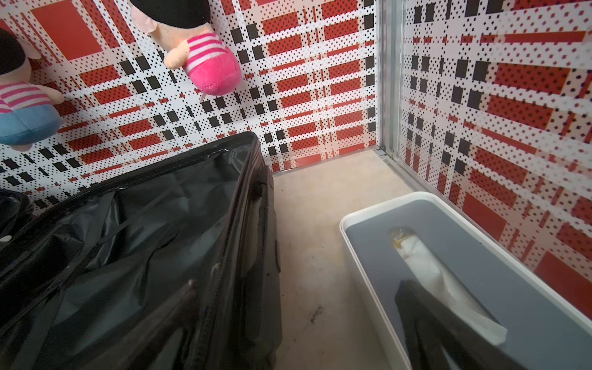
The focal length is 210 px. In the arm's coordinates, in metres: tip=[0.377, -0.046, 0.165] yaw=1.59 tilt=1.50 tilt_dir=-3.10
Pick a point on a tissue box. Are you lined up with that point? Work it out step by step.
Tissue box: pixel (352, 243)
Going straight down, the gripper lands: below the picture
Offset right in the picture ≈ 0.045 m
Offset up in the picture ≈ 0.122 m
Picture right, in the arm's axes = (cos(yaw), sin(yaw)) = (cos(1.59), sin(1.59)) = (-0.019, 1.000)
Picture up, in the arm's axes = (-sin(yaw), cos(yaw)) = (-1.000, -0.019)
Move = offset right × picture right + offset up × picture up = 0.045 × (-0.019, 1.000) + 0.122 × (-1.000, -0.019) = (-0.123, 0.043) m
New position = tip + move = (0.377, -0.046) + (-0.123, 0.043) = (0.254, -0.003) m
Length of the move = √((-0.123)² + 0.043²) = 0.130 m
Lined up (within 0.02 m)? 0.130 ≥ 0.02, so no
